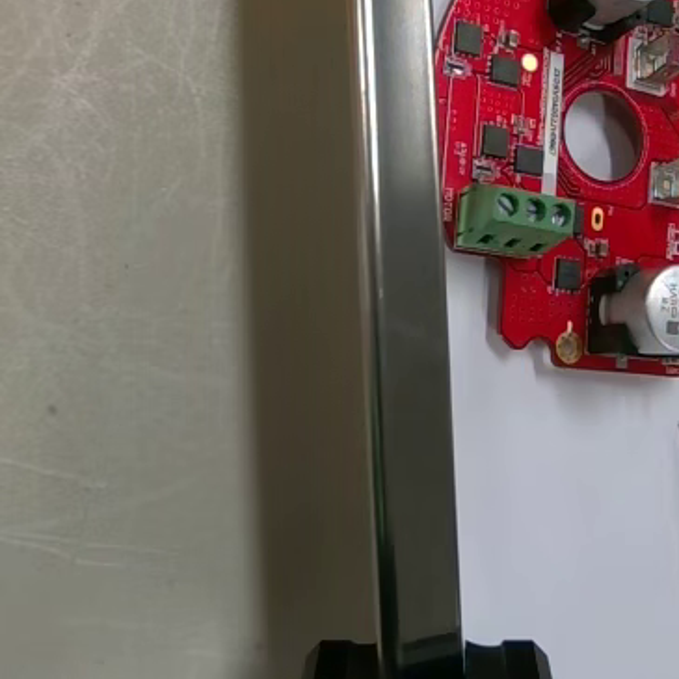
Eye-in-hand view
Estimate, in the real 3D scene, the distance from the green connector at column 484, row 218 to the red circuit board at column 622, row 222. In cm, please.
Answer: ~4 cm
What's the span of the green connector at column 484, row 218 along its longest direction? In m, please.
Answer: ~0.02 m
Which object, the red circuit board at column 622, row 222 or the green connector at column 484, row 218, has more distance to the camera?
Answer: the red circuit board
